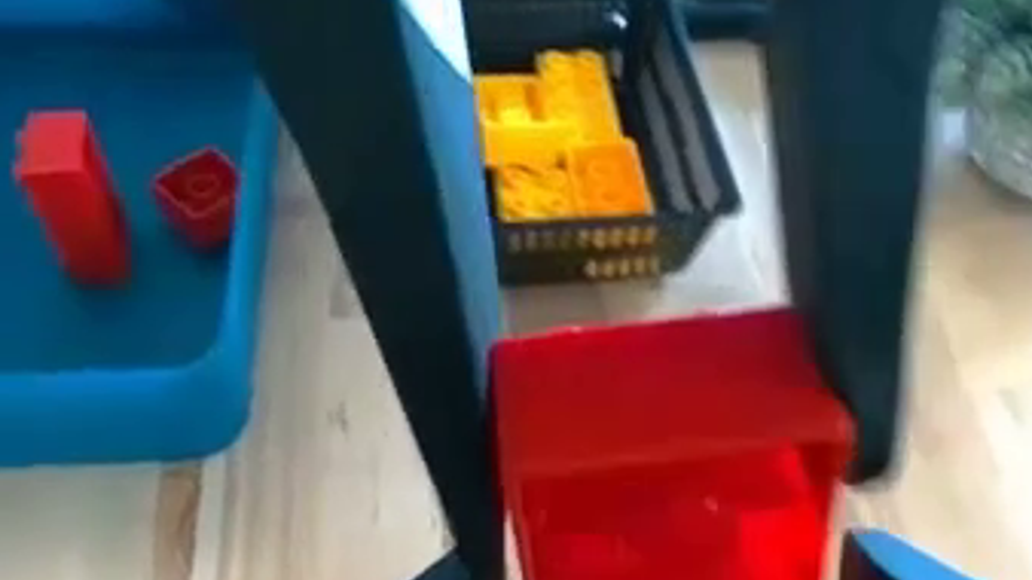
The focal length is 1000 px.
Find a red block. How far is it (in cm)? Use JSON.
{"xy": [670, 419], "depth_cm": 9.2}
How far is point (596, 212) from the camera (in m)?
0.43
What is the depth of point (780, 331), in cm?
9.9
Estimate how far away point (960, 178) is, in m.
0.50
